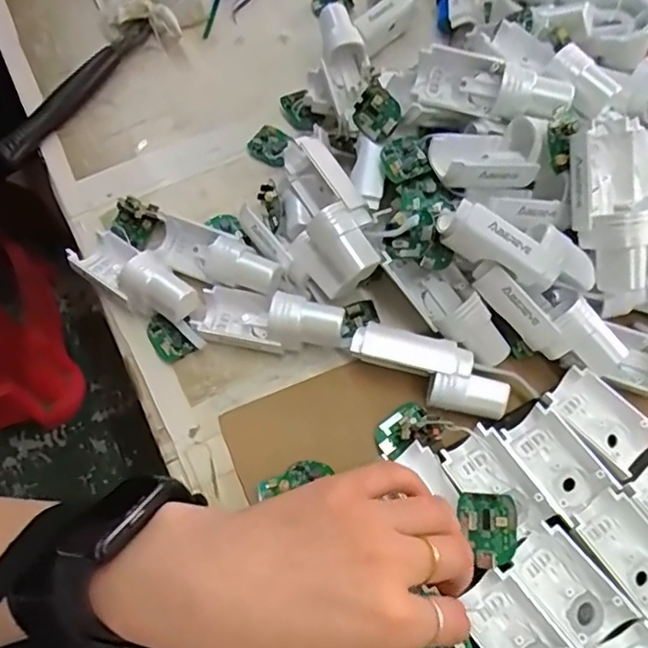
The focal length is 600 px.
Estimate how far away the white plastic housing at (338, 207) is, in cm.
36.8
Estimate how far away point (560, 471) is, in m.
0.312
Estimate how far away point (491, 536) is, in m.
0.293
